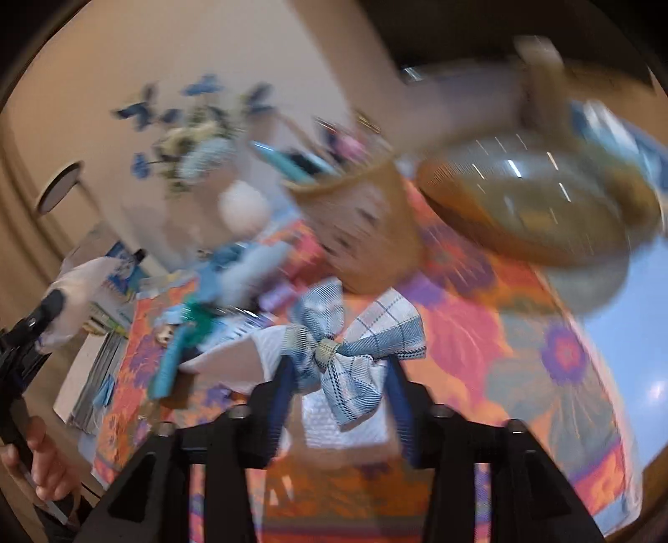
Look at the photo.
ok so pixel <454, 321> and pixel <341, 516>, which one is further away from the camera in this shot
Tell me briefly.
It would be pixel <454, 321>.

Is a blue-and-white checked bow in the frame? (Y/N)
Y

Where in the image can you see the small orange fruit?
The camera can't see the small orange fruit from here.

